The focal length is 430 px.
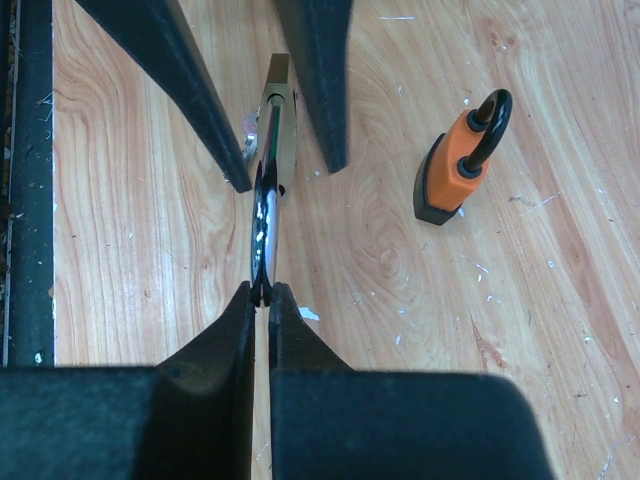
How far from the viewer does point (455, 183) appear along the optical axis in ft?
0.64

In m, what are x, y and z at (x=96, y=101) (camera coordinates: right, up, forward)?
(-0.126, 0.078, 0.231)

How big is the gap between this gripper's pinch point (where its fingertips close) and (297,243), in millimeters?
74

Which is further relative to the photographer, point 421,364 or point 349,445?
point 421,364

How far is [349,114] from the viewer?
0.25 meters

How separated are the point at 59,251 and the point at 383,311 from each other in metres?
0.16

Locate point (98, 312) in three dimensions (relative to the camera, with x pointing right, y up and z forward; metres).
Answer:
(-0.106, -0.035, 0.197)

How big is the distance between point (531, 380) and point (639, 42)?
234 millimetres

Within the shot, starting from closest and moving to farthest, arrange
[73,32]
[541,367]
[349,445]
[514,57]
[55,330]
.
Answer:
[349,445] → [55,330] → [541,367] → [73,32] → [514,57]

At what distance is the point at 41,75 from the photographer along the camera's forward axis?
0.24 metres

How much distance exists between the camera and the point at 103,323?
19.5cm

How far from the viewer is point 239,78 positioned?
0.811 ft

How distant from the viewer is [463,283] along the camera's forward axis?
0.23m

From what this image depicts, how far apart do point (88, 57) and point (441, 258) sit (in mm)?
230

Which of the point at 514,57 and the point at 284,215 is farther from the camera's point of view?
the point at 514,57

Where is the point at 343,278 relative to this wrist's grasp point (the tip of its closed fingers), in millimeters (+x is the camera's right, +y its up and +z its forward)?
(30, -1, 69)

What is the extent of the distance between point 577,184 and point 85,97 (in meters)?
0.28

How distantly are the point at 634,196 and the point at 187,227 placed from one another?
24.7 cm

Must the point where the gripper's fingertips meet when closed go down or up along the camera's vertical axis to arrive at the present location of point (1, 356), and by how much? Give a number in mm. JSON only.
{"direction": "down", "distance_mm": 37}

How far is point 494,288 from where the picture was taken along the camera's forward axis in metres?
0.23

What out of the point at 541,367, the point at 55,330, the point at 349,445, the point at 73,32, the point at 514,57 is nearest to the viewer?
the point at 349,445

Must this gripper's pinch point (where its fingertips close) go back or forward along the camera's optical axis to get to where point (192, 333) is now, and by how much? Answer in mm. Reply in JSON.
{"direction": "forward", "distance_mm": 51}

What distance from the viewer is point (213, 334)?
0.311 feet

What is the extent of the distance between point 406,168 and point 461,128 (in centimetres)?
4.3

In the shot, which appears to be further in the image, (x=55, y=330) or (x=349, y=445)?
(x=55, y=330)

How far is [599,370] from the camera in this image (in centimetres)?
21.9

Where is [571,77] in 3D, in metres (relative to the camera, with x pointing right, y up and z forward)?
(0.155, 0.101, 0.277)
